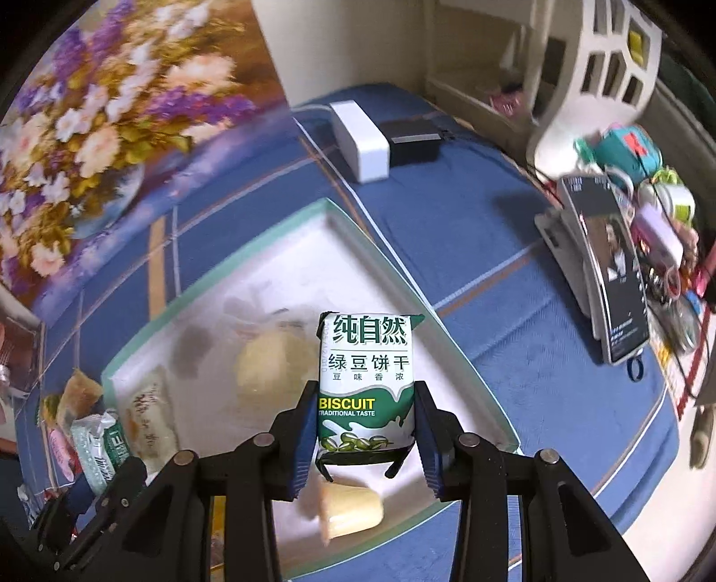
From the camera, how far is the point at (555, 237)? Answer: It's about 20.8cm away.
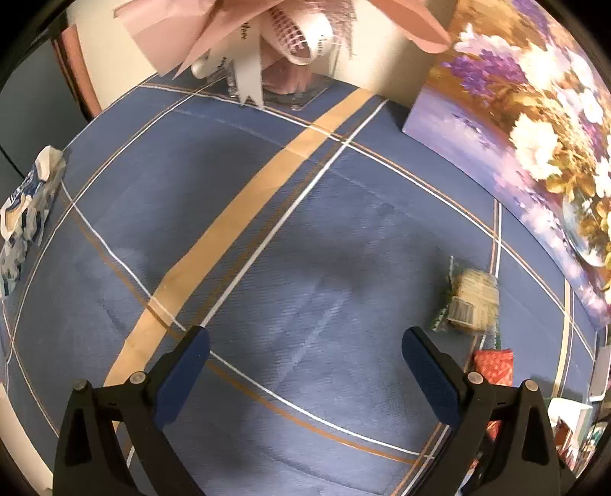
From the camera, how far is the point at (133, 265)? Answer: It's about 15.4cm away.
